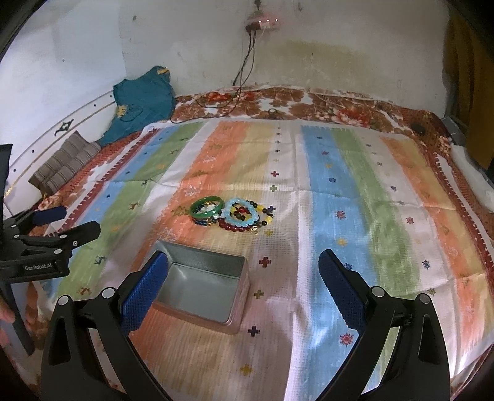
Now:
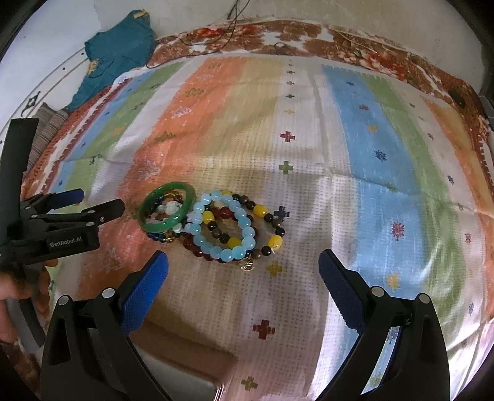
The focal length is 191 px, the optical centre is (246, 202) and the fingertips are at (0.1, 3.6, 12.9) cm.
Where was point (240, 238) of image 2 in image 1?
[251, 216]
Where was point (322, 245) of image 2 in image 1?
[293, 221]
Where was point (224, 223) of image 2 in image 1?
[242, 211]
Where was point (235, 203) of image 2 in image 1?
[247, 203]
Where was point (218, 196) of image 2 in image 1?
[238, 200]
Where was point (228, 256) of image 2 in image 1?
[245, 224]
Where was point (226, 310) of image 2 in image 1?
[243, 253]
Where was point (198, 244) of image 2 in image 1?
[228, 222]
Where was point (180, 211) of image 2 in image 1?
[216, 208]
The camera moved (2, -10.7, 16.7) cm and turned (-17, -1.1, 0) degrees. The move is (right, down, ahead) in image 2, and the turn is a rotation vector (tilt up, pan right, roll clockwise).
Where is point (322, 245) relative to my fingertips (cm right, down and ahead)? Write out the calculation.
Match in image 1: (293, 221)
Lens distortion: small
Without the rotation = (293, 221) rotated by (17, 1.1, 0) degrees = (298, 164)
Shift in y = 164 − 245 = -81 px
Pixels from centre = 164 − 202 = -38 px
Depth = (focal length × move down − pixels from centre × move ahead) / shift = (191 × (-10.7) − (-38) × 16.7) / (-81) = (-2043.7 − (-634.6)) / (-81) = -1409.1 / (-81) = 17.4 cm
Right of the camera ≈ 7.5 cm
Down from the camera ≈ 4.2 cm
Offset = (right, down, depth) − fingertips = (7.5, 4.2, 17.4) − (0.1, 3.6, 12.9) = (7.4, 0.6, 4.5) cm
Is that point where the fingertips would close? no
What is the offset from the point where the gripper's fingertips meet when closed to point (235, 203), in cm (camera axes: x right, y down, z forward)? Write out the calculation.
Match in image 1: (247, 203)
Lens distortion: small
Without the rotation = (247, 203) rotated by (17, 1.1, 0) degrees = (251, 145)
Shift in y = 145 − 203 = -58 px
Pixels from centre = 145 − 202 = -57 px
Depth = (focal length × move down − pixels from centre × move ahead) / shift = (191 × (-10.7) − (-57) × 16.7) / (-58) = (-2043.7 − (-951.9)) / (-58) = -1091.8 / (-58) = 18.8 cm
Right of the camera = (x − centre x) × depth / focal length = (235 − 246) × 18.8 / 191 = -1.1 cm
Down from the camera = (y − centre y) × depth / focal length = (203 − 202) × 18.8 / 191 = 0.1 cm
Offset = (right, down, depth) − fingertips = (-1.1, 0.1, 18.8) − (0.1, 3.6, 12.9) = (-1.2, -3.5, 5.9) cm
Is that point where the fingertips would close? no
